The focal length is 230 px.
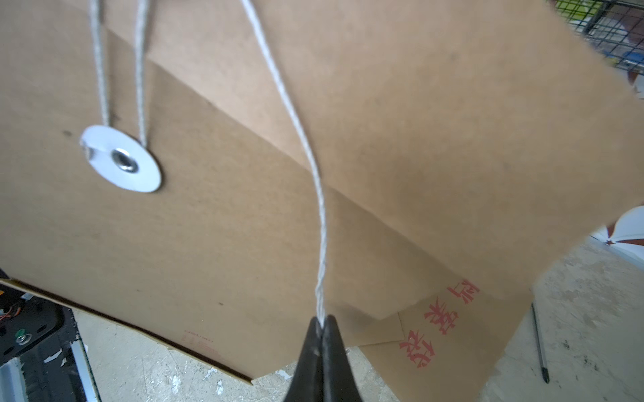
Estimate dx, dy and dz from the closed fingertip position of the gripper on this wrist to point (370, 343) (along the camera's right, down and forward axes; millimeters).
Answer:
(69, 137, 221)

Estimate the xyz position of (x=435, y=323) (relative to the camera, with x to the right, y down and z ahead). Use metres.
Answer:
(0.167, 0.167, 0.328)

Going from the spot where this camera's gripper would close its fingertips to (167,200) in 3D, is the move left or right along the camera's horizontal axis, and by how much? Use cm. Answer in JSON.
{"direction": "left", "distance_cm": 5.9}

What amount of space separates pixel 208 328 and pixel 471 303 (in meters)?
0.356

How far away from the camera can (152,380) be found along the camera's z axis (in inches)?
11.67

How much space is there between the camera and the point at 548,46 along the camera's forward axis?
0.121 feet

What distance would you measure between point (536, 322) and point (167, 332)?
0.482 m

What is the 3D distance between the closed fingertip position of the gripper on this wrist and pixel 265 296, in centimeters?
3.5

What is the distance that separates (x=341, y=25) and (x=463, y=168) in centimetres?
3.7

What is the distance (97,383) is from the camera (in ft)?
0.963

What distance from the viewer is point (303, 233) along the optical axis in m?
0.079

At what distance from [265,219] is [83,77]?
0.060m

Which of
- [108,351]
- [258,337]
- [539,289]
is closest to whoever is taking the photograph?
[258,337]

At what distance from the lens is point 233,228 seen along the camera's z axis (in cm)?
8.8

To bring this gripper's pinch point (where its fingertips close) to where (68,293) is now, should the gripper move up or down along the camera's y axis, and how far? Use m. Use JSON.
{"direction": "down", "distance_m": 0.020}

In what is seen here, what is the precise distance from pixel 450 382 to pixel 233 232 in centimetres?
34.8

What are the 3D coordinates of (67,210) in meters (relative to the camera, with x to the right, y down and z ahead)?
(-0.118, 0.004, 0.105)

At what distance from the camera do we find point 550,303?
36.1 centimetres

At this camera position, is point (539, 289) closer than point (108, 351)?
No

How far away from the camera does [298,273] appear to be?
0.096 m

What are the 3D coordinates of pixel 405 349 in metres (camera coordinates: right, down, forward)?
(0.117, 0.193, 0.314)

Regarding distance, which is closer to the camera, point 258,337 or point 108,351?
point 258,337

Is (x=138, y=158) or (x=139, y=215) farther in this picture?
(x=139, y=215)

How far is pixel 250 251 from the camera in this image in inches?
3.74

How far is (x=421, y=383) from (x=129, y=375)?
382 millimetres

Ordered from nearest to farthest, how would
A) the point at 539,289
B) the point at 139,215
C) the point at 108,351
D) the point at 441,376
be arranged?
the point at 139,215 → the point at 441,376 → the point at 108,351 → the point at 539,289

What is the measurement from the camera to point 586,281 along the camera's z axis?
38.5cm
